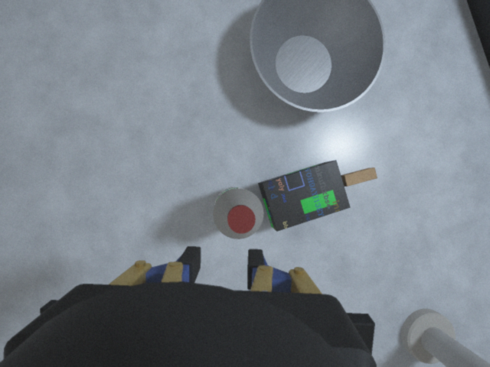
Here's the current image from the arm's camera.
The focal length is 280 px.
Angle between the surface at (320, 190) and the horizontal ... 0 degrees
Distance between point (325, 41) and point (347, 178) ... 237mm
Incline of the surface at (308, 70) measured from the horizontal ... 0 degrees
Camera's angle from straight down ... 5 degrees
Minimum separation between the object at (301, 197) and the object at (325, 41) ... 78mm
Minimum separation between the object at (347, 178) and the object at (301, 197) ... 15mm
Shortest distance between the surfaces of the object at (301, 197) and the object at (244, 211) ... 18mm
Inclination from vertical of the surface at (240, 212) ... 90 degrees
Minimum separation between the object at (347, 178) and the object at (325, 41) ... 115mm
